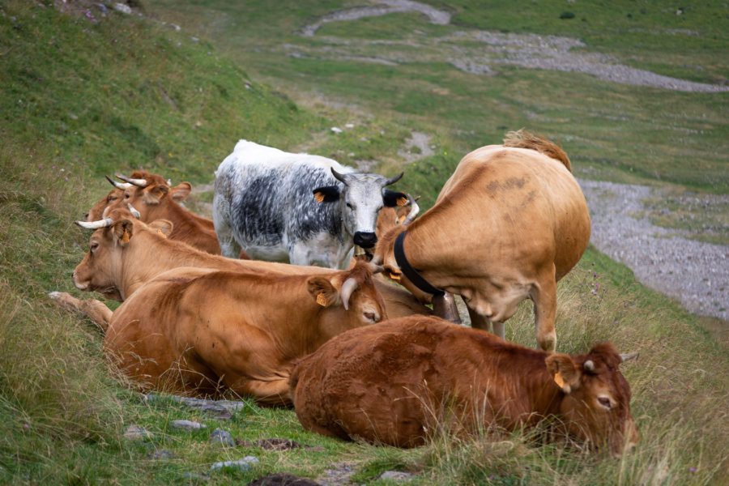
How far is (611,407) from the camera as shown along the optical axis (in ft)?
32.0

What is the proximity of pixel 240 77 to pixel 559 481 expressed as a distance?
38.9m

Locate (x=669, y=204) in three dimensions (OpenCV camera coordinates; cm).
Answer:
(1002, -126, 5000)

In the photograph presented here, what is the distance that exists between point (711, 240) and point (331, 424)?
33.4m

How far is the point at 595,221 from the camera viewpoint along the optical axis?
152 ft

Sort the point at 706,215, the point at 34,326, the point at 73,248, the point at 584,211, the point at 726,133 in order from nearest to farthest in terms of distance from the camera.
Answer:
1. the point at 34,326
2. the point at 584,211
3. the point at 73,248
4. the point at 706,215
5. the point at 726,133

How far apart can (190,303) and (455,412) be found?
12.1 feet

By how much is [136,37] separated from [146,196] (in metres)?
19.3

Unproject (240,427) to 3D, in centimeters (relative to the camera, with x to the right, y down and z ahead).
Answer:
(-92, 136, 1127)

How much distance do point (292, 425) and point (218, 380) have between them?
1.67 metres

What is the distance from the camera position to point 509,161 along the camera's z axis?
14703mm

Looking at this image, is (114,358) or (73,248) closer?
(114,358)

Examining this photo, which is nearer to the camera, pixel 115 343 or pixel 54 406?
pixel 54 406

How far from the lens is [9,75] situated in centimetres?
2959

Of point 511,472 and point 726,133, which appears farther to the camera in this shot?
point 726,133

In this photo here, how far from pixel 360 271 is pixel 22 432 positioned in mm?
4271

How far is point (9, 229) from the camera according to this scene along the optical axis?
56.9 feet

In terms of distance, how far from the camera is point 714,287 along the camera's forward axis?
35.7 metres

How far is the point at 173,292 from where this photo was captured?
1376cm

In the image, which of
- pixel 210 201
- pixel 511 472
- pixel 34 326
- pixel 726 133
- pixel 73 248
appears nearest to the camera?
pixel 511 472

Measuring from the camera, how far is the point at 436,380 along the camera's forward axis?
10484 millimetres

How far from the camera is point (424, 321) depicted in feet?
37.3

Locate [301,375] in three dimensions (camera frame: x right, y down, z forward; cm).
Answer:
(-49, 103, 1184)
